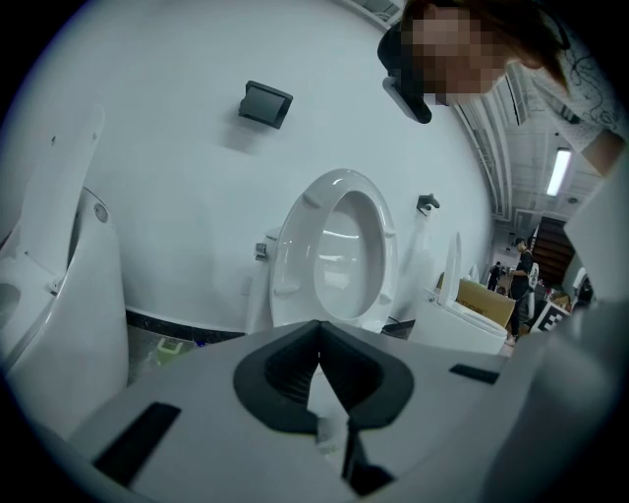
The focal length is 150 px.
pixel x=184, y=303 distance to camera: 19.5 inches
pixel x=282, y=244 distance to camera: 10.7 inches
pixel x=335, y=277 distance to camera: 15.0 inches
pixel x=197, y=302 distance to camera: 20.3 inches
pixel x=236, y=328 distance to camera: 23.8 inches
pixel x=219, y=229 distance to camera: 19.5 inches
